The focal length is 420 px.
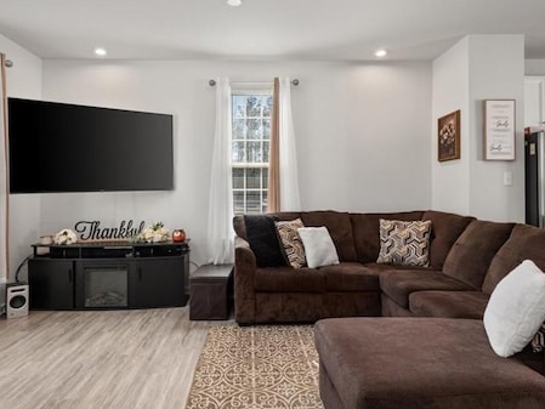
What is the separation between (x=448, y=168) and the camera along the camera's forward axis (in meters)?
4.34

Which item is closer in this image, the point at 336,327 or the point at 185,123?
the point at 336,327

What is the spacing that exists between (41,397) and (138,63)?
3.49 m

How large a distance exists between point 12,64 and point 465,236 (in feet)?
14.4

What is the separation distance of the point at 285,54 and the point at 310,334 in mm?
2833

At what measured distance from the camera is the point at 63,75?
4.57 meters

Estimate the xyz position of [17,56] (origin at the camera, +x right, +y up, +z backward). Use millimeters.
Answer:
(-2546, 1481, -4109)

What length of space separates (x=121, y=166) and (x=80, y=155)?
40cm

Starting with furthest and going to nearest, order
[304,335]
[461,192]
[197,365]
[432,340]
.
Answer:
[461,192] > [304,335] > [197,365] > [432,340]

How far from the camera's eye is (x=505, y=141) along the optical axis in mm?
3885

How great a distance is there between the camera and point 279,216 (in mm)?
4169

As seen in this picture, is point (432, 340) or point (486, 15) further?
point (486, 15)

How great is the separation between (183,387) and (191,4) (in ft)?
8.98

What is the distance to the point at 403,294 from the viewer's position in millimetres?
3065

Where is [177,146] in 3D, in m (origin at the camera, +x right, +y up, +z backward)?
(-1.06, 0.65, -4.64)

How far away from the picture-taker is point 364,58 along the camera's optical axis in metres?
4.56

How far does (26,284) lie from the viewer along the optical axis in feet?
12.9

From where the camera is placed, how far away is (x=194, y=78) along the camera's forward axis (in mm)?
4626

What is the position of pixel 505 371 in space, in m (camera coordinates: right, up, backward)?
(0.86, -0.62, -1.56)

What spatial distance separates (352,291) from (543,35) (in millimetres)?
3024

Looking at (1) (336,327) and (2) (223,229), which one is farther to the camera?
(2) (223,229)

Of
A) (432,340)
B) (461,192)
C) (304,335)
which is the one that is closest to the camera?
(432,340)

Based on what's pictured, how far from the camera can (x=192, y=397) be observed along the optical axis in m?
2.34
